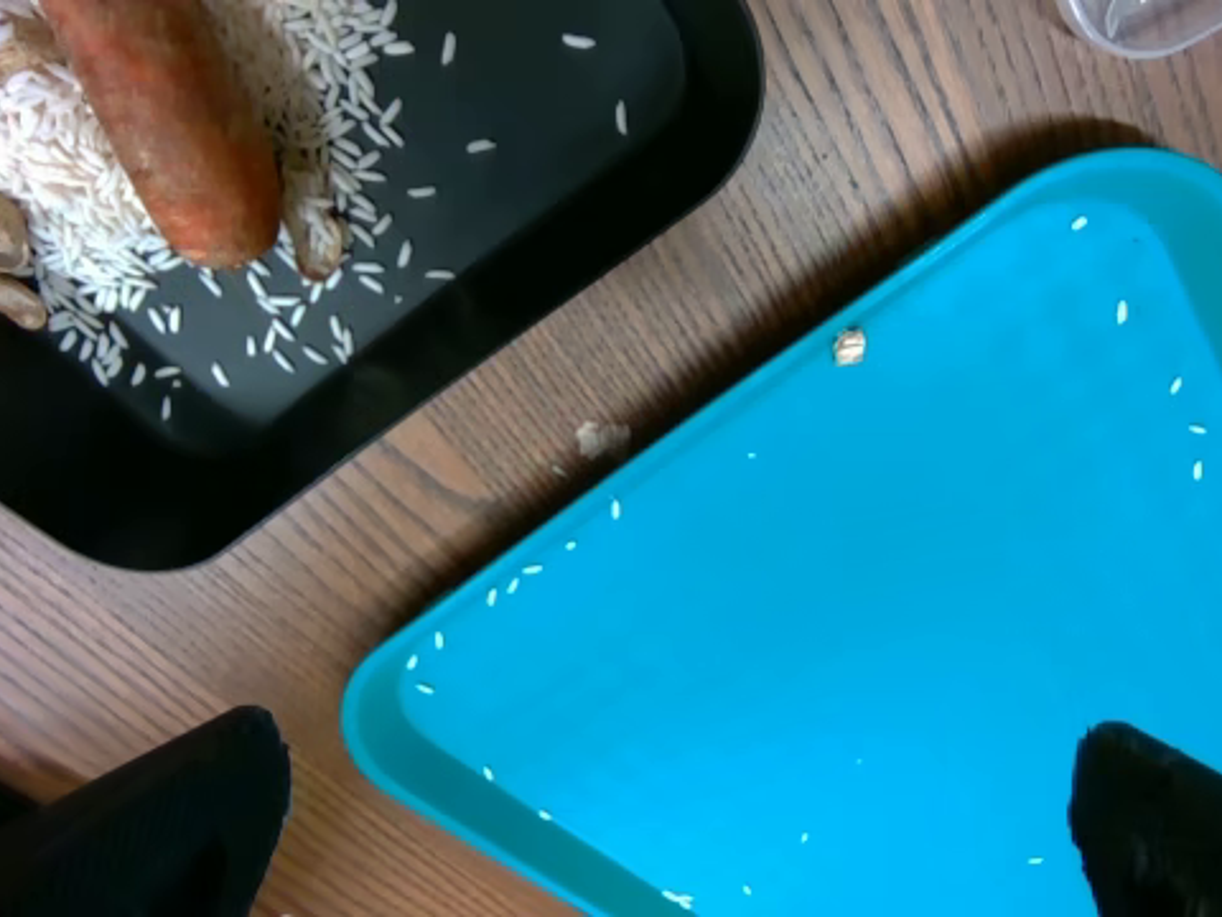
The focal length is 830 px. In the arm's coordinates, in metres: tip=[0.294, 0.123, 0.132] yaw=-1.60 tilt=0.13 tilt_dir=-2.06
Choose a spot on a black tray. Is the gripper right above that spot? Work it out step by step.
Black tray: at (138, 487)
Going straight down, the gripper lands at: (616, 324)
Offset right in the picture ≈ -0.121 m
Offset up in the picture ≈ -0.032 m
Picture right, in the arm's axes = (cos(yaw), sin(yaw)) = (cos(-1.60), sin(-1.60)) = (-0.029, -1.000)
Picture up, in the arm's axes = (-sin(yaw), cos(yaw)) = (1.000, -0.029)
Move = offset right × picture right + offset up × picture up = -0.121 × (-0.029, -1.000) + (-0.032) × (1.000, -0.029) = (-0.028, 0.122) m
New position = tip + move = (0.294, 0.123) + (-0.028, 0.122) = (0.266, 0.245) m
Distance to move = √((-0.028)² + 0.122²) = 0.125 m
Lined up (within 0.02 m)? 0.125 ≥ 0.02, so no
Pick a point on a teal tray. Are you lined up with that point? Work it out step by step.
Teal tray: at (739, 709)
Going straight down, the gripper lands at: (616, 324)
Offset right in the picture ≈ 0.038 m
Offset up in the picture ≈ -0.141 m
Picture right, in the arm's axes = (cos(yaw), sin(yaw)) = (cos(-1.60), sin(-1.60)) = (-0.029, -1.000)
Picture up, in the arm's axes = (-sin(yaw), cos(yaw)) = (1.000, -0.029)
Move = offset right × picture right + offset up × picture up = 0.038 × (-0.029, -1.000) + (-0.141) × (1.000, -0.029) = (-0.142, -0.034) m
New position = tip + move = (0.294, 0.123) + (-0.142, -0.034) = (0.152, 0.089) m
Distance to move = √((-0.142)² + (-0.034)²) = 0.146 m
Lined up (within 0.02 m)? 0.146 ≥ 0.02, so no
